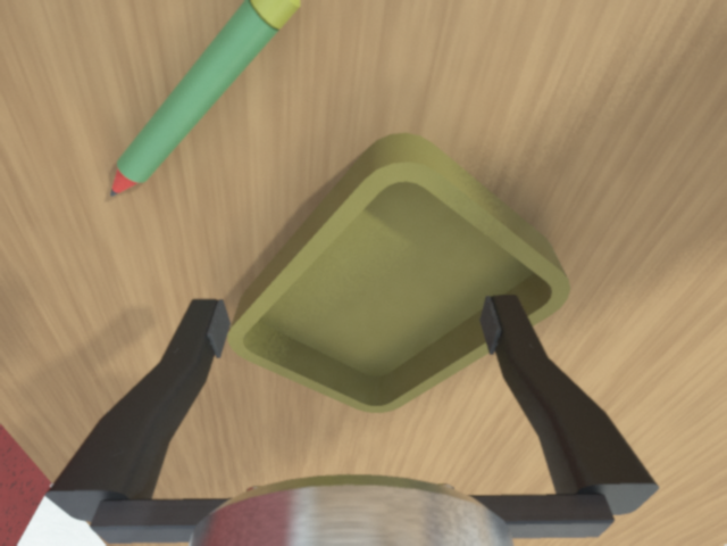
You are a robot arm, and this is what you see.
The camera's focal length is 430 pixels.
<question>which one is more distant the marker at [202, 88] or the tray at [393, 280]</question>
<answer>The tray</answer>
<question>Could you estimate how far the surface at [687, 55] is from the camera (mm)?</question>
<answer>Roughly 132 millimetres</answer>
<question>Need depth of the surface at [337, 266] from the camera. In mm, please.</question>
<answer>Roughly 190 millimetres</answer>
